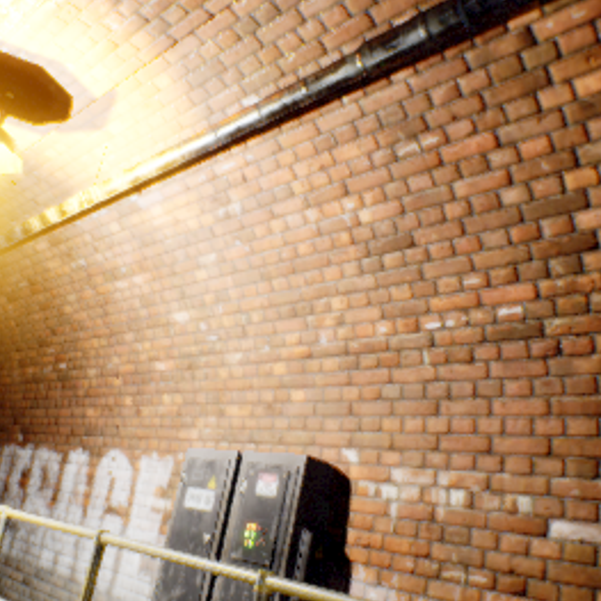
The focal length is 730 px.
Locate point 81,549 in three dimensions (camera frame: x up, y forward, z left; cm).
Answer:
(-223, 626, 197)

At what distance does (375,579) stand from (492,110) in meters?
2.48

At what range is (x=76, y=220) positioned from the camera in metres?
6.02

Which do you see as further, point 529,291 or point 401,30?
point 529,291

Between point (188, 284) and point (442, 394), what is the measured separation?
2.28 m

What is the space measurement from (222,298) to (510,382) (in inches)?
89.1

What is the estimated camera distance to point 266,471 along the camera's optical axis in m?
4.45

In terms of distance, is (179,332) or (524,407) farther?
(179,332)

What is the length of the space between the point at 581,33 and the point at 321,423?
8.49 ft

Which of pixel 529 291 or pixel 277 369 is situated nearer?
pixel 529 291

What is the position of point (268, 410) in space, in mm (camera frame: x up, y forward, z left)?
(-765, 4994, 239)

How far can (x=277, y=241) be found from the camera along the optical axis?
4.71 metres

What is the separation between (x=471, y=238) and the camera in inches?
149

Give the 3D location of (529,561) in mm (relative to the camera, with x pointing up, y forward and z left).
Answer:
(-1211, 3439, -1037)

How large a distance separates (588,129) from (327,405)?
2.19m

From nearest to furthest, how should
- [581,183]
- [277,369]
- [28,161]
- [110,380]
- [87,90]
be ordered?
[581,183] < [87,90] < [277,369] < [28,161] < [110,380]

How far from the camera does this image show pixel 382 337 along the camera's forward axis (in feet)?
14.1

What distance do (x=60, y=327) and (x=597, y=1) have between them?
222 inches

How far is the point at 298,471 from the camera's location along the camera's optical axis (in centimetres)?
430

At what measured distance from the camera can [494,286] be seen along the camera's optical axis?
3.76m

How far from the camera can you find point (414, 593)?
12.5 feet

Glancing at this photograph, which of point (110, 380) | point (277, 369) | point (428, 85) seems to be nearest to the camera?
point (428, 85)

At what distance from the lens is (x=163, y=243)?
5495mm
